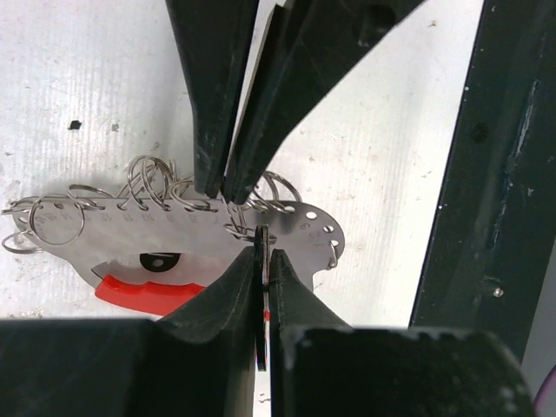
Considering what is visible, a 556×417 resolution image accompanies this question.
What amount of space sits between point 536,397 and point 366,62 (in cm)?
34.4

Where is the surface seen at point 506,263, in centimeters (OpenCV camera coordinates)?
(18.9, 4.6, 30.8)

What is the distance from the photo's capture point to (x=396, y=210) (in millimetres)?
266

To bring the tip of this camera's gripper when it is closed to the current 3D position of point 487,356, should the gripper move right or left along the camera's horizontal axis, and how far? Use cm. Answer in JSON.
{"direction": "right", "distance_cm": 2.2}

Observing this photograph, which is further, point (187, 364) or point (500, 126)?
point (500, 126)

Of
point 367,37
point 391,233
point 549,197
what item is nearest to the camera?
point 367,37

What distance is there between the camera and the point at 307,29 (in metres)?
0.075

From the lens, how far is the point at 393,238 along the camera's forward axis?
10.59 inches

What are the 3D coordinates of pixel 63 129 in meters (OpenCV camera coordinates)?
(-0.109, -0.040, 0.190)

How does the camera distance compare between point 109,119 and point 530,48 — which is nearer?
point 109,119

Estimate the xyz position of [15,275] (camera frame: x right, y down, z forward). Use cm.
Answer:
(-13.7, 3.5, 19.4)

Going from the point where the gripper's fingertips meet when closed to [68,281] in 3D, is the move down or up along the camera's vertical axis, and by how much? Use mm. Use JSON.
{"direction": "down", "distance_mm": 21}

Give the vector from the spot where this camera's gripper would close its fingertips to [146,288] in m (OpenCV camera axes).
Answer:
(-0.065, 0.024, 0.048)

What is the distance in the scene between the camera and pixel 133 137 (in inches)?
7.94

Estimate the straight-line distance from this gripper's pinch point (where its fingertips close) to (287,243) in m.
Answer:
0.015

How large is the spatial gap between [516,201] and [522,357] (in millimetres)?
149

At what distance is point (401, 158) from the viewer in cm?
26.0

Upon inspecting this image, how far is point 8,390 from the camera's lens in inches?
1.17

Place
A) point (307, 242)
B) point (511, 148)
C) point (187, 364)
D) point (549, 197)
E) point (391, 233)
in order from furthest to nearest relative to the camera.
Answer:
point (549, 197) → point (511, 148) → point (391, 233) → point (307, 242) → point (187, 364)

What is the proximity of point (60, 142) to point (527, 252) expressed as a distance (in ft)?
1.156

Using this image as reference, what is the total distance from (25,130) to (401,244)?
9.47 inches

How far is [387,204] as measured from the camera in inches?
10.34

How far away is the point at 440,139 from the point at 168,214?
0.199 meters

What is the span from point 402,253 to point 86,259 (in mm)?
206

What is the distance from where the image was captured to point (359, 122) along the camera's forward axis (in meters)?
0.244

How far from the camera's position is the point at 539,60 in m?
0.284

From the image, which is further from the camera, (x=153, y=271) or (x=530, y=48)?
(x=530, y=48)
